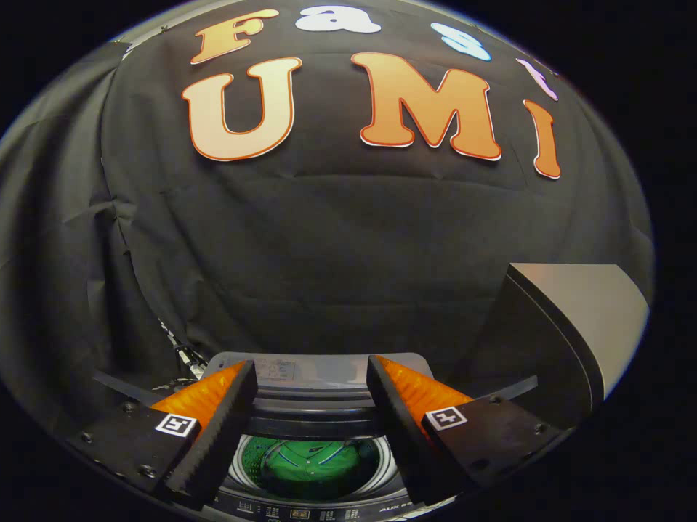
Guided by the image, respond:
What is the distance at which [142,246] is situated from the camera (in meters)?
0.45

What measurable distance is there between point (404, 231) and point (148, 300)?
736 mm

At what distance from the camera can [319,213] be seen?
492 mm

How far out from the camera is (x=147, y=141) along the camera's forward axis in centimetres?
34.6

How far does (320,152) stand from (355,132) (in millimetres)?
89

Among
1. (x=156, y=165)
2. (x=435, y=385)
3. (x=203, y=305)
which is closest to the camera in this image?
(x=435, y=385)

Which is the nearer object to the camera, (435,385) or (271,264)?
(435,385)

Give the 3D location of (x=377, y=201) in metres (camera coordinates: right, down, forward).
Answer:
(0.065, -0.144, 0.483)

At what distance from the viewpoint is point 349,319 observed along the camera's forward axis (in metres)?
0.63

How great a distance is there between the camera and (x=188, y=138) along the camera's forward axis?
378 millimetres

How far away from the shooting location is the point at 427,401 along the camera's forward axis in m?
0.09

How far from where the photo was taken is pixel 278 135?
39.7 cm

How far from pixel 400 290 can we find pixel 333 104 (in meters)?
0.52

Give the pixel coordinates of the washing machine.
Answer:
(314, 388)

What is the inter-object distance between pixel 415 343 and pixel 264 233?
22.93 inches

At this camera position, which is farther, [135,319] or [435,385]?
[135,319]

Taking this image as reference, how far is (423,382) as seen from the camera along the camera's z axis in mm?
106

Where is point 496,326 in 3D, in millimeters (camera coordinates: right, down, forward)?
(538, 255, 676)
